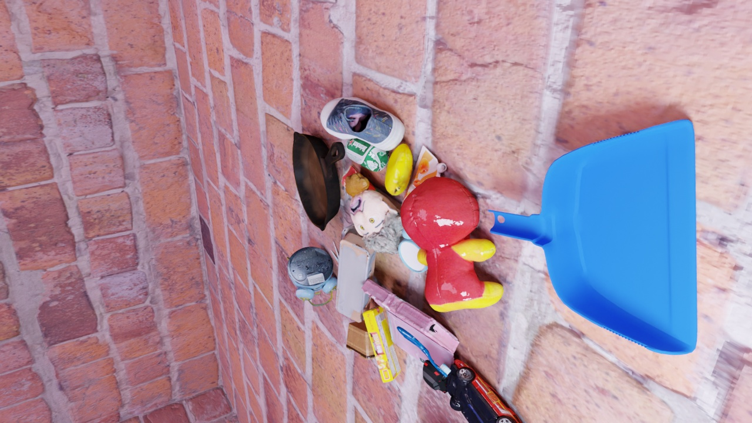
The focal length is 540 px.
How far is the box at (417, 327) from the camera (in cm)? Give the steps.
Edge pixels: (362, 287), (457, 347)
Real span ≈ 21.9 cm
Apparent span = sqrt((457 - 362)^2 + (347 - 287)^2) = 112 px
Distance = focal length * real span / apparent span = 540 * 21.9 / 112 = 105.6 cm
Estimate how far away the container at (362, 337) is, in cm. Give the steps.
Edge pixels: (353, 322), (365, 357)
Real span ≈ 8.7 cm
Apparent span = sqrt((365 - 353)^2 + (357 - 322)^2) = 37 px
Distance = focal length * real span / apparent span = 540 * 8.7 / 37 = 127.0 cm
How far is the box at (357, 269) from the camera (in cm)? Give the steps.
Edge pixels: (358, 235), (350, 319)
Real span ≈ 18.2 cm
Apparent span = sqrt((358 - 350)^2 + (319 - 235)^2) = 84 px
Distance = focal length * real span / apparent span = 540 * 18.2 / 84 = 117.0 cm
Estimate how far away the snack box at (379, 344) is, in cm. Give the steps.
Edge pixels: (371, 308), (392, 380)
Real span ≈ 16.1 cm
Apparent span = sqrt((392 - 371)^2 + (380 - 308)^2) = 75 px
Distance = focal length * real span / apparent span = 540 * 16.1 / 75 = 115.9 cm
